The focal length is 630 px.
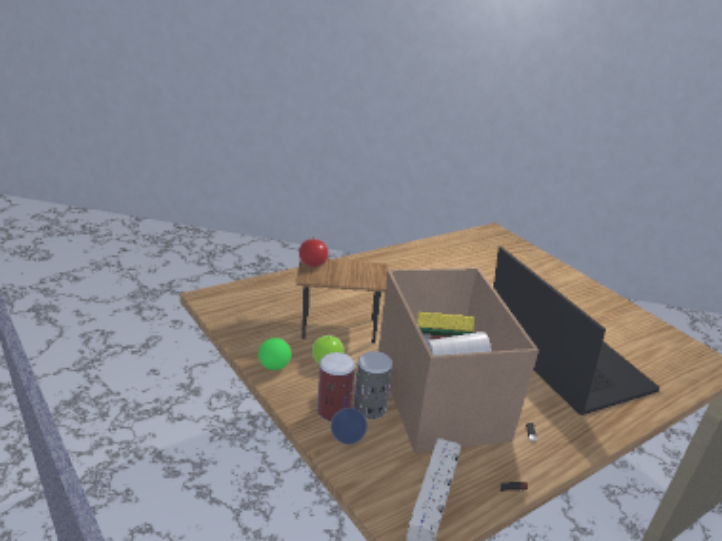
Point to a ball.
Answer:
(349, 425)

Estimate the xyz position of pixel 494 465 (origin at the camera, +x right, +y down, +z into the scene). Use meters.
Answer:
(0.245, 0.359, 1.122)

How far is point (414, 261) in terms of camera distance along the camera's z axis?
1.804 metres

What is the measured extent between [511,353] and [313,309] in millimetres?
608

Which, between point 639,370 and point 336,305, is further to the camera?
point 336,305

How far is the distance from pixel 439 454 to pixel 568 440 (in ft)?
0.963

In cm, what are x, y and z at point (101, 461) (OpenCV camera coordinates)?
(-90.7, 67.4, 225.2)

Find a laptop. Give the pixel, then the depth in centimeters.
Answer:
(568, 341), 124.8 centimeters

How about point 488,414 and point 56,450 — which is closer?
point 56,450

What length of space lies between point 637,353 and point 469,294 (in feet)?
1.580

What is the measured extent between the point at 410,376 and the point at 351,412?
0.126 meters

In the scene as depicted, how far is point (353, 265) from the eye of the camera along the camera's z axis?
1.438m

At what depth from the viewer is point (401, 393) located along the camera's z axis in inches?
47.83

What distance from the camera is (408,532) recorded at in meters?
0.958

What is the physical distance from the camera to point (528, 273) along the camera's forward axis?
1.331 meters

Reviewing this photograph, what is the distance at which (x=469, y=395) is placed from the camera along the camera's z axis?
3.588 feet

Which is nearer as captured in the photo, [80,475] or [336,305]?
[336,305]

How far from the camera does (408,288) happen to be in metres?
1.313

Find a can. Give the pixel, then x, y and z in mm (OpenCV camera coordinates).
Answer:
(372, 383), at (21, 211, 1163)

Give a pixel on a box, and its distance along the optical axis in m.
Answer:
(433,494), 1.001 m

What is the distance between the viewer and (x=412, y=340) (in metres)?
1.131
